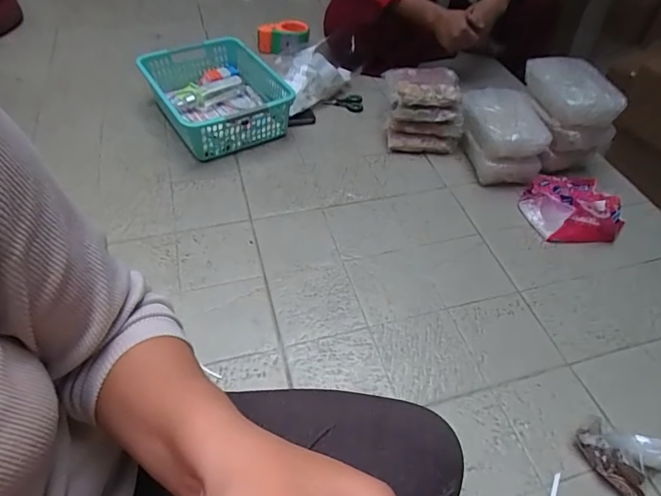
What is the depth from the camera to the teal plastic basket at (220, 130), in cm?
98.9
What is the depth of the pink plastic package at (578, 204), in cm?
82.6
